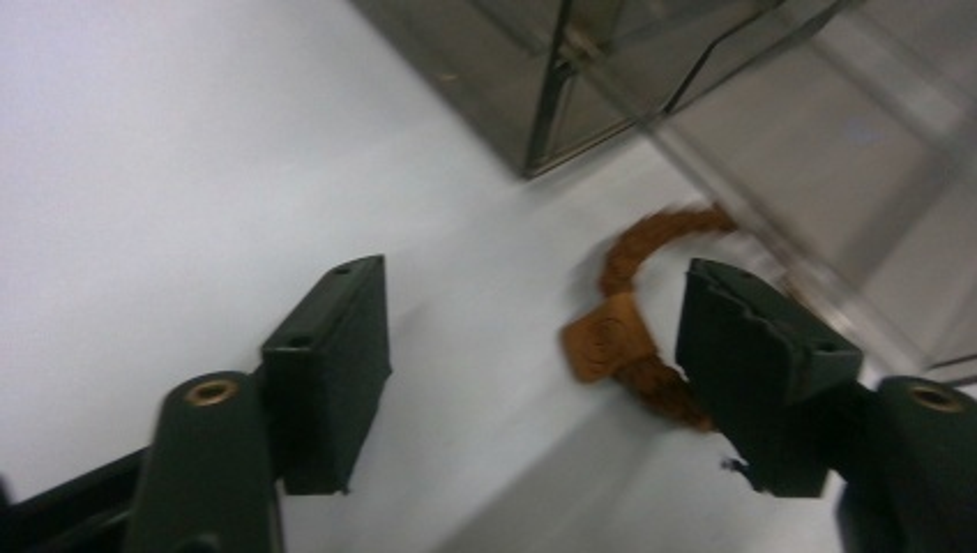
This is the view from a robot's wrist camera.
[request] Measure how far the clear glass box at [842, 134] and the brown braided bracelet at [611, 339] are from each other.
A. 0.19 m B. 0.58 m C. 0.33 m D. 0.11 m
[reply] D
